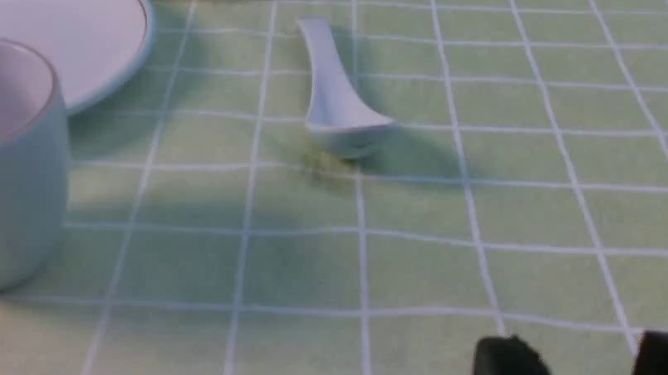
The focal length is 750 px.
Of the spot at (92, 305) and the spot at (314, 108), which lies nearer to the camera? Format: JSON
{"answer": "spot at (92, 305)"}
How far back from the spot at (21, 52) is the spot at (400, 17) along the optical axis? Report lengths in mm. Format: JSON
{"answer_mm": 184}
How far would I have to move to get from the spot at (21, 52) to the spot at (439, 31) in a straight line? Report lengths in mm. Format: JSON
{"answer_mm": 250}
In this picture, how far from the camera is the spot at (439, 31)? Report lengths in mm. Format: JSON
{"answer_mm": 443}
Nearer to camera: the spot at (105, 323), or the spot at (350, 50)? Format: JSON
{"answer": "spot at (105, 323)"}
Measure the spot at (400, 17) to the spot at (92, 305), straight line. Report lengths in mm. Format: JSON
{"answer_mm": 260}
